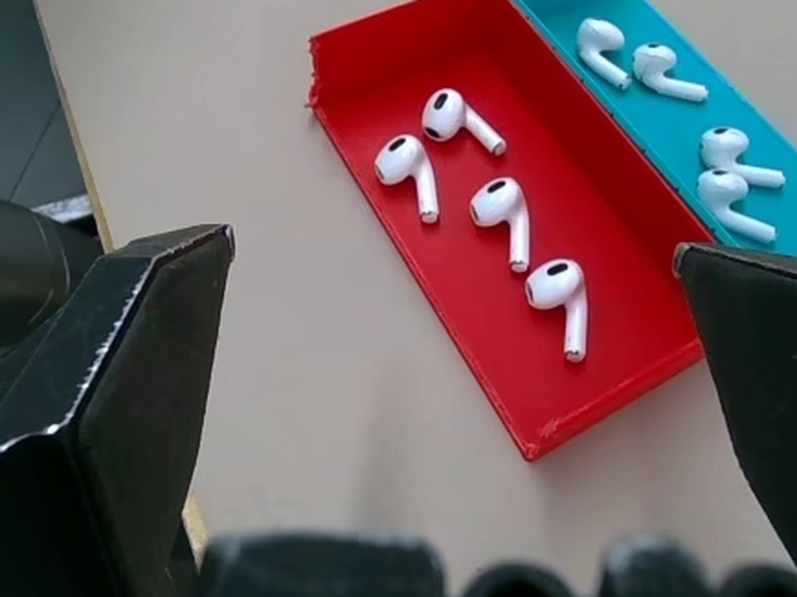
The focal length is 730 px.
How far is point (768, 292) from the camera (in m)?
0.08
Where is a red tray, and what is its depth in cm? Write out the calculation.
Position in the image: (606, 212)
Edge pixels: (406, 260), (619, 130)
Size in pixels = √((619 − 406)² + (260 − 130)²) = 250 px
Physical size ≈ 8.1 cm
Depth = focal length × physical size ÷ size in pixels = 730 × 8.1 ÷ 250 = 23.7 cm
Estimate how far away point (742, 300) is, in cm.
8.7
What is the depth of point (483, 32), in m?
0.28
